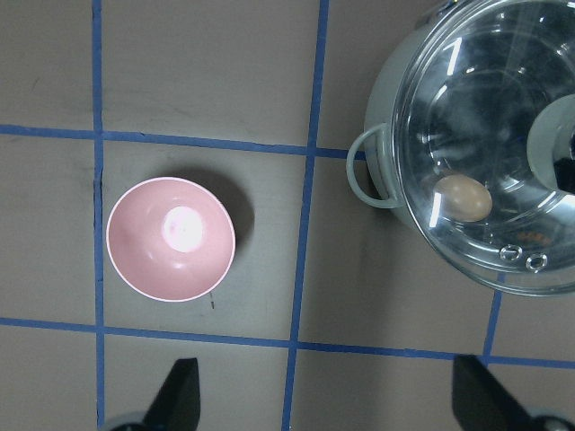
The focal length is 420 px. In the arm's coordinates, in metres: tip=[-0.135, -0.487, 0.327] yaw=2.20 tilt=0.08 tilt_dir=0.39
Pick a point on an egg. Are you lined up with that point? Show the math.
Egg: pixel (463, 197)
Where the gripper would land: (306, 214)
Gap right in the picture ≈ 0.150 m
Gap up in the picture ≈ 0.029 m
Picture right, in the arm's axes = (cos(yaw), sin(yaw)) = (cos(2.20), sin(2.20)) = (-0.589, 0.808)
Picture up, in the arm's axes = (-sin(yaw), cos(yaw)) = (-0.808, -0.589)
Move = gap right × picture right + gap up × picture up = 0.150 × (-0.589, 0.808) + 0.029 × (-0.808, -0.589) = (-0.112, 0.104) m
New position = tip + move = (-0.135, -0.487) + (-0.112, 0.104) = (-0.247, -0.383) m
Distance to move = √((-0.112)² + 0.104²) = 0.153 m
Lined up (within 0.02 m)? 0.153 ≥ 0.02, so no
